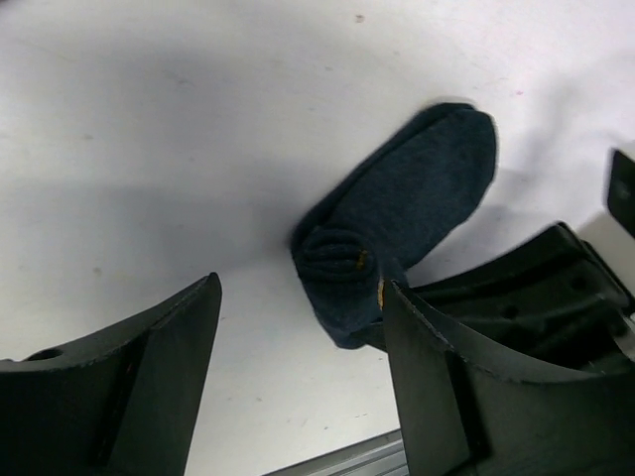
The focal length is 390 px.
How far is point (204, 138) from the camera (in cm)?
14.6
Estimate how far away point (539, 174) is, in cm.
27.6
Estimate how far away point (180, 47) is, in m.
0.128
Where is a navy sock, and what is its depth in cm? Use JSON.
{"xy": [427, 178], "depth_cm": 20.9}
